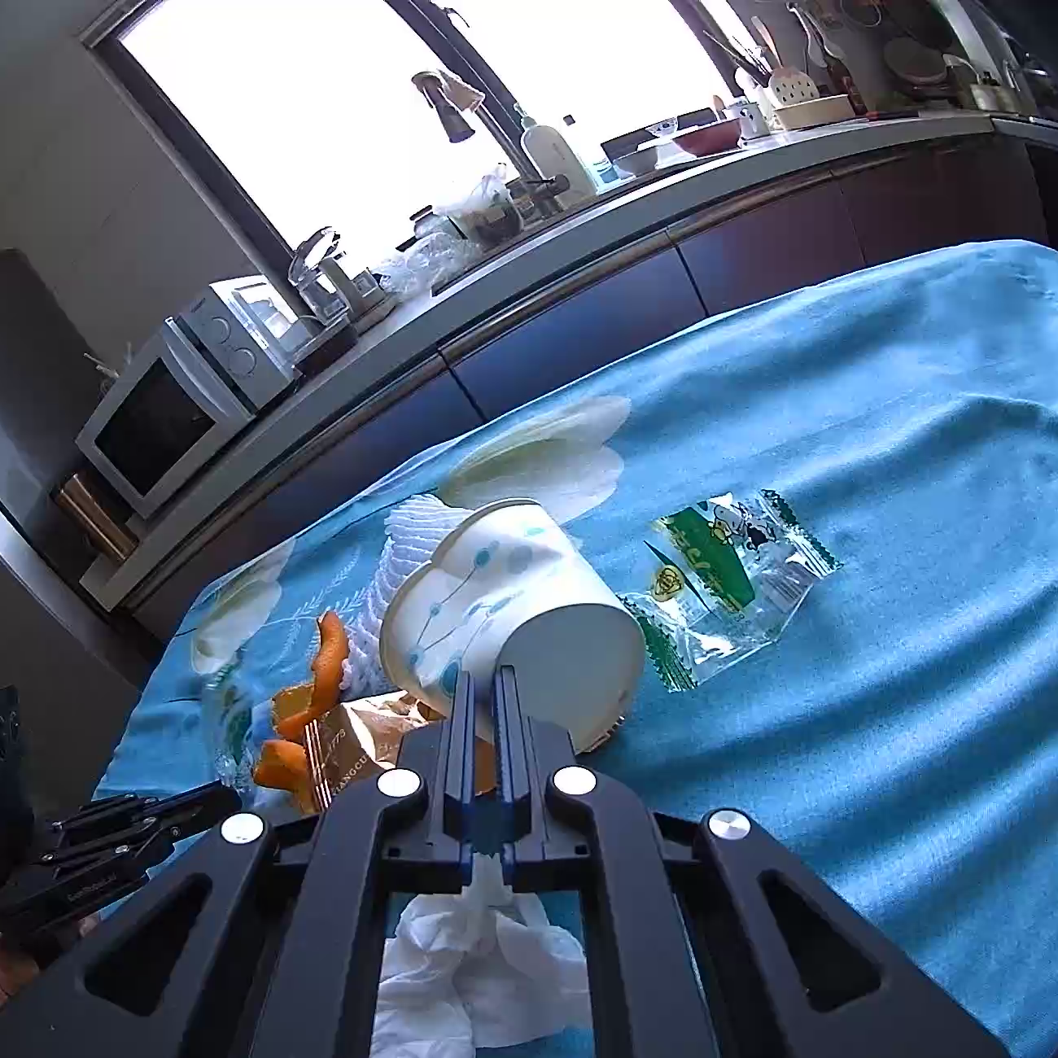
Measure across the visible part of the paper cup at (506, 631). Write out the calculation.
True size ≈ 7.6 cm
Edge pixels: (430, 559), (610, 731)
Apparent size = √((610 - 430)² + (731 - 559)²) = 249 px
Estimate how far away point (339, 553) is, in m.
0.367
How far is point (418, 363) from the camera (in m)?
0.583
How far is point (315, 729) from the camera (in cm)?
18.7
